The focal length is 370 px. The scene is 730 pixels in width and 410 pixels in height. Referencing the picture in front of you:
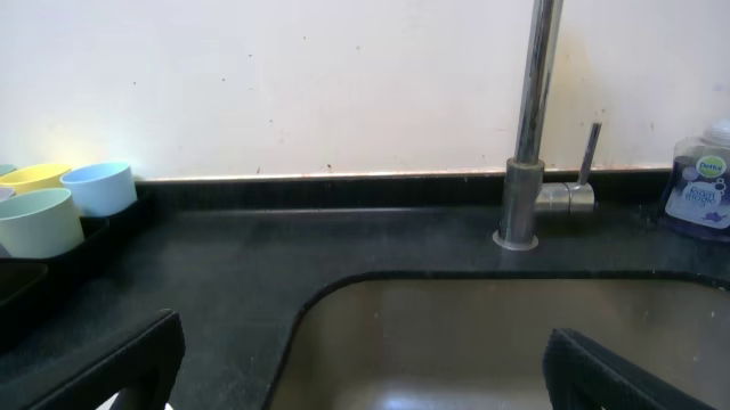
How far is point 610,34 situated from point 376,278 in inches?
15.48

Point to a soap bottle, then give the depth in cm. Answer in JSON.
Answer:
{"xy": [697, 181], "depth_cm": 41.3}

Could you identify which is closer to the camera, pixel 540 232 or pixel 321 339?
pixel 321 339

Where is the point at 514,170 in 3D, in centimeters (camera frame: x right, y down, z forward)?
(15.7, -4.0, 38.5)

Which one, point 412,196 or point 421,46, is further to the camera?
point 412,196

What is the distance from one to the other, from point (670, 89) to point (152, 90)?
653mm

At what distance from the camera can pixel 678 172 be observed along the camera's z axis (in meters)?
0.431

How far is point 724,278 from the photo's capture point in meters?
0.354

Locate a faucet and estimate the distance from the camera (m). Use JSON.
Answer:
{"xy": [530, 125], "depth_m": 0.370}

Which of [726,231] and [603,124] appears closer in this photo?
[726,231]

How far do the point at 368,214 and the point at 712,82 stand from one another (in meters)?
0.448

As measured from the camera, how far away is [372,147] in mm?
501

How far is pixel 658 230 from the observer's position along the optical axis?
436 mm

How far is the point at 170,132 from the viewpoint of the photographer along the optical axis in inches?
20.04

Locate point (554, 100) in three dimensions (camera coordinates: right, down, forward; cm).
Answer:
(24.1, -13.6, 46.8)

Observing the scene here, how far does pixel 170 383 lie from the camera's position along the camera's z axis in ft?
0.307

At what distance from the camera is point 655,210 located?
47.6cm

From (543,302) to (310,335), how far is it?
0.244 meters

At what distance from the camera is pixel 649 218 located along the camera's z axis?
0.460 m
